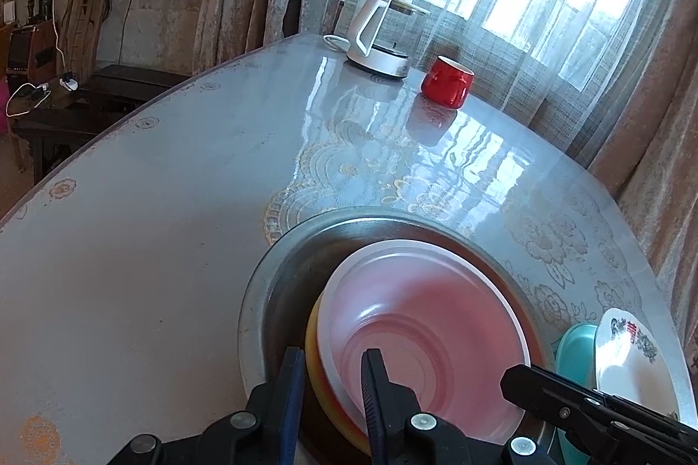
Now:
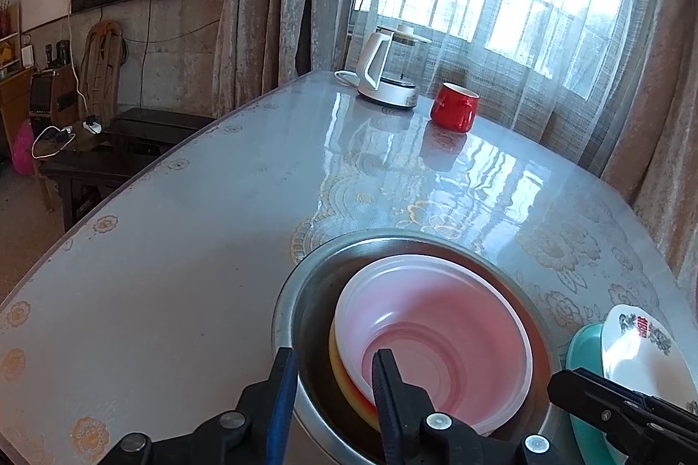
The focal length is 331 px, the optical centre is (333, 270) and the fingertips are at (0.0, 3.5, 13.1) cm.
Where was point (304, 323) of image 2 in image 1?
[279, 311]
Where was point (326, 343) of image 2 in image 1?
[302, 336]
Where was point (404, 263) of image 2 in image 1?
[398, 250]
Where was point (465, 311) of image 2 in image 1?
[458, 306]
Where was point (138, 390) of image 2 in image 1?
[90, 385]
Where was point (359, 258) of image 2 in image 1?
[344, 239]
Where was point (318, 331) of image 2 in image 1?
[293, 321]
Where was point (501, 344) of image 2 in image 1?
[495, 344]
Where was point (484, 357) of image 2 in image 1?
[477, 359]
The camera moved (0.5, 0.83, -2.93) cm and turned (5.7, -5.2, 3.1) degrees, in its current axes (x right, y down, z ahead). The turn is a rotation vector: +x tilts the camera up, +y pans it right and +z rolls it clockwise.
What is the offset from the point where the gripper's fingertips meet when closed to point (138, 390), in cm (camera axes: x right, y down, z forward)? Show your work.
In image 1: (90, 385)
Lens distortion: too large to triangulate
Depth ~ 16.6 cm
Right of the camera ~ -11.8 cm
Down from the camera ~ 7.3 cm
From the fingertips = (right, down, depth) - fingertips = (-11.8, 7.3, 16.6) - (0.0, 3.5, 13.1) = (-11.8, 3.8, 3.5) cm
Would closing now pinch that exact spot? no
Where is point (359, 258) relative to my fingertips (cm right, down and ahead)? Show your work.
In image 1: (344, 239)
Lens distortion: small
Without the rotation = (344, 239) rotated by (-5.7, 5.2, -3.1) degrees = (373, 271)
Parallax in x = 373 - 359 = 14 px
Pixels from centre = 373 - 333 = 40 px
Depth = (focal length * move right - pixels from centre * move ahead) / parallax = (331 * 0.5 - 40 * (-2.93)) / 14 = (165.5 - (-117.2)) / 14 = 282.7 / 14 = 20.2 cm
Right of the camera = (x - centre x) * depth / focal length = (359 - 333) * 20.2 / 331 = 1.6 cm
Down from the camera = (y - centre y) * depth / focal length = (258 - 270) * 20.2 / 331 = -0.7 cm
From the fingertips = (right, down, depth) - fingertips = (1.6, -0.7, 20.2) - (0.0, 3.5, 13.1) = (1.6, -4.2, 7.1) cm
Would closing now pinch that exact spot? no
